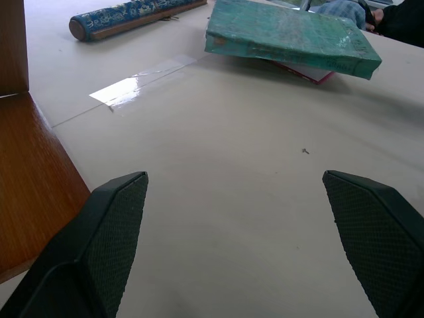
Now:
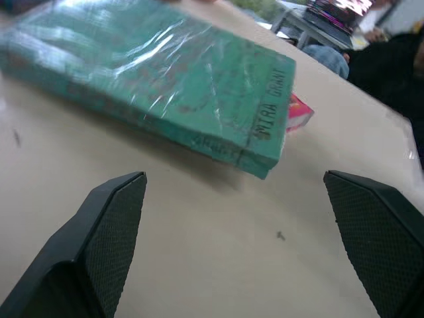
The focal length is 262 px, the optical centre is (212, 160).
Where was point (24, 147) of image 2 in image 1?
[124, 114]
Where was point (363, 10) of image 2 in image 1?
out of view
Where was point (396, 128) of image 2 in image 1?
out of view
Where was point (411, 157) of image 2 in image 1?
out of view
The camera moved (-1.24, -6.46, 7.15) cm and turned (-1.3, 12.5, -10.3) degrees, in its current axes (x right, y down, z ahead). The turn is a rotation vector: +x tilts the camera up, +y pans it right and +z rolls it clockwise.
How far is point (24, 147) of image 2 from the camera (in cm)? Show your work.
Same point in image 1: (124, 114)
Lens distortion: small
Without the rotation = (124, 114) rotated by (1.3, -12.5, 10.3) degrees = (66, 81)
Parallax in y = 81 - 147 = -66 px
Pixels from centre = 81 - 160 = -79 px
Depth = (focal length * move down - pixels from centre * move ahead) / parallax = (262 * (-6.46) - (-79) * 7.15) / (-66) = (-1692.52 - (-564.85)) / (-66) = -1127.67 / (-66) = 17.1 cm
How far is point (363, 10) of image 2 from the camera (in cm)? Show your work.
Same point in image 1: out of view, so can't triangulate
Estimated depth: about 113.9 cm
